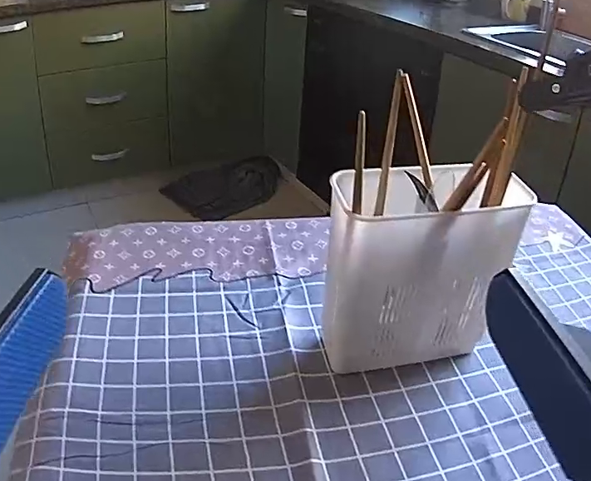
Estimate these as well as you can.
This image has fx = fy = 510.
**Question:** Which is closer: the spot at pixel (376, 39), the white caddy located at (426, 280)?
**Answer:** the white caddy located at (426, 280)

**Question:** how far is it the checked cloth located at (214, 463) to the white caddy located at (426, 280)
**Answer:** around 0.20 metres

**Question:** Work out how far the checked cloth located at (214, 463) is from the camera's viewpoint.
**Answer:** around 0.34 metres

**Question:** i need the depth for the spot at pixel (113, 59)
**Answer:** around 1.59 metres

**Question:** Of the spot at pixel (508, 460) and the spot at pixel (159, 204), which sits deeper in the scene?
**Answer:** the spot at pixel (159, 204)

**Question:** Is the spot at pixel (182, 465) less than 0.5 metres from the camera?
**Answer:** yes

